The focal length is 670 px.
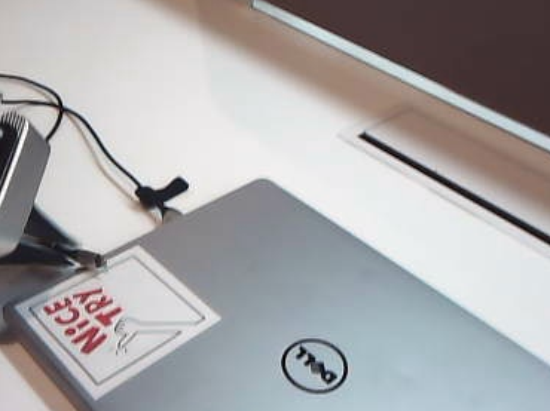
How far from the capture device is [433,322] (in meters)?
0.45

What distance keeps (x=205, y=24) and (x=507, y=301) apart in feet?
1.76

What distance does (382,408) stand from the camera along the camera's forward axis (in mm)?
391

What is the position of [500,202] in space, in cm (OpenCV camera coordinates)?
(20.2, -0.3, 60.1)

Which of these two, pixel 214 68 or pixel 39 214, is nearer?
pixel 39 214

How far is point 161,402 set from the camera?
38.1 centimetres

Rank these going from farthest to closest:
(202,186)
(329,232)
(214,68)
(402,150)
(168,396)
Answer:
(214,68)
(402,150)
(202,186)
(329,232)
(168,396)

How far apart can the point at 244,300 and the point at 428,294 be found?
129 mm

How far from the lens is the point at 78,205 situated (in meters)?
0.54

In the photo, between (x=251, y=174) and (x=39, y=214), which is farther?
(x=251, y=174)

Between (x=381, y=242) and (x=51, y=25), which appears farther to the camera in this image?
(x=51, y=25)

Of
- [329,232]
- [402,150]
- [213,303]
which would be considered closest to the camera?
[213,303]

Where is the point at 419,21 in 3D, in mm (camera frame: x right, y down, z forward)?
(154, -196, 710)

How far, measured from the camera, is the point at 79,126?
2.085 ft

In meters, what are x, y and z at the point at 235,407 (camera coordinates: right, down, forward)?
(-0.022, 0.113, 0.383)

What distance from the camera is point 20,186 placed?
351mm

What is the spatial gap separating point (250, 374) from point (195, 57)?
1.546 feet

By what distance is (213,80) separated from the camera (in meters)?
0.73

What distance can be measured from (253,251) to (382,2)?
1.249 ft

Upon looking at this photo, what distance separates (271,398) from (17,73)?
0.48m

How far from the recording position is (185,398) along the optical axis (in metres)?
0.38

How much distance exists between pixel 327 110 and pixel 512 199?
21.1 cm

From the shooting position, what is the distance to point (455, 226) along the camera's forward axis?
567 mm
